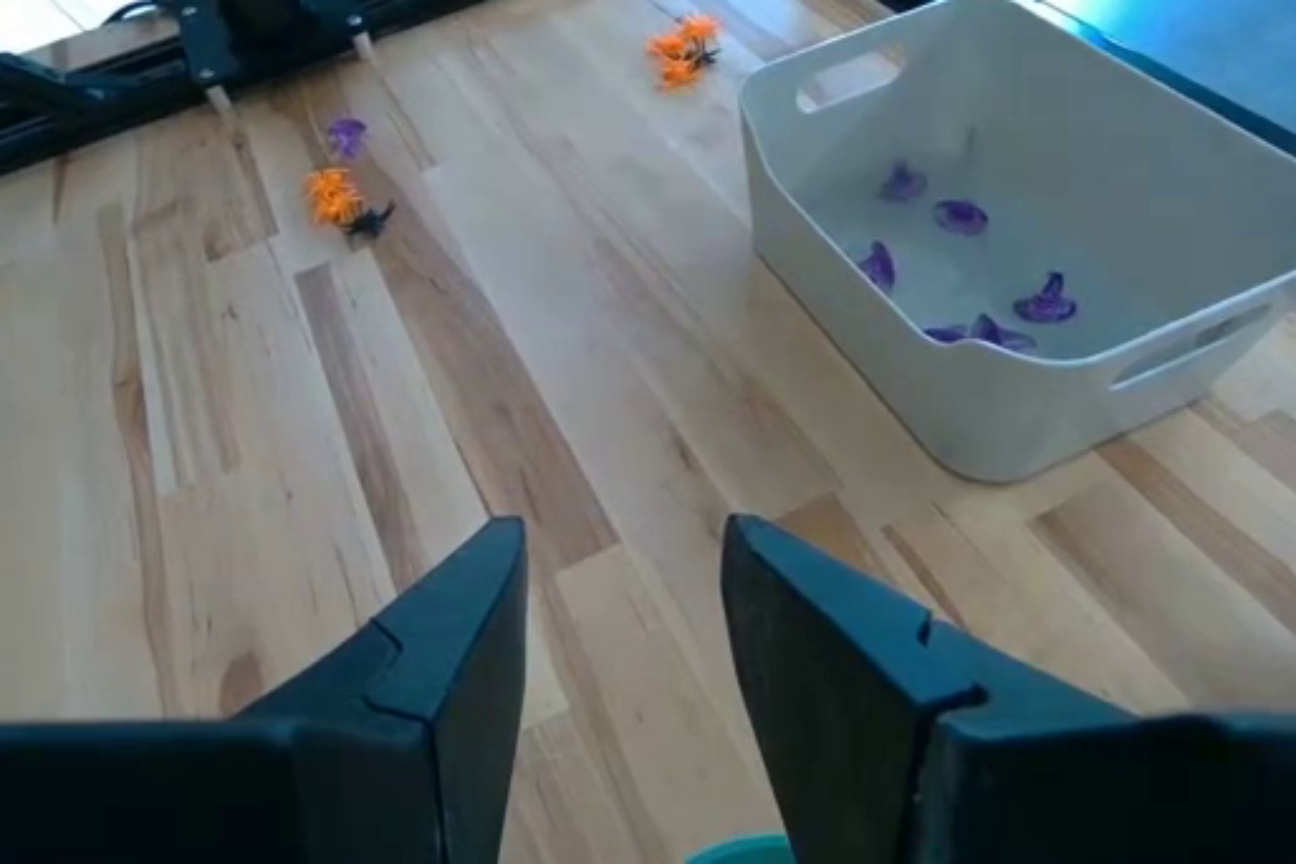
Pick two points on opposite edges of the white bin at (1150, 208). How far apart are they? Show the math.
Physical size ≈ 20.3 cm
Edge pixels: (880, 22), (1203, 393)
Apparent size = √((1203 − 880)² + (393 − 22)²) = 492 px
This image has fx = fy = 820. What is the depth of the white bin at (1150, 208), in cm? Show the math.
Distance from the camera = focal length × physical size / apparent size = 820 × 20.3 / 492 = 33.8 cm
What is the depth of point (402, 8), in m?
0.592
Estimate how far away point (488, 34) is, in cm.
57.3
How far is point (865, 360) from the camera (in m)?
0.340
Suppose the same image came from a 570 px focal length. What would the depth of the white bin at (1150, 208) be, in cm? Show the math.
Distance from the camera = focal length × physical size / apparent size = 570 × 20.3 / 492 = 23.5 cm
